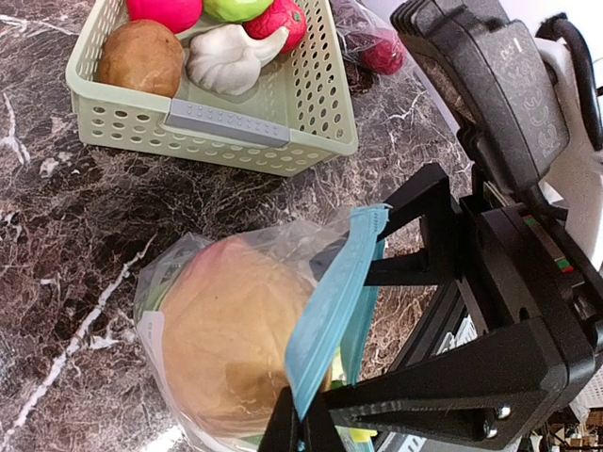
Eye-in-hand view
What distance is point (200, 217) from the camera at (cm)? 24.5 cm.
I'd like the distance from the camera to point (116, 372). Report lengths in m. 0.180 m.
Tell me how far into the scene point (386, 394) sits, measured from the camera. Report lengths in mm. 82 mm.
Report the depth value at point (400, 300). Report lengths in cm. 35.0 cm.
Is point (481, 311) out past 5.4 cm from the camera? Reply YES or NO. YES.
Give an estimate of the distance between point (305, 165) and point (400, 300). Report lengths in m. 0.193 m.
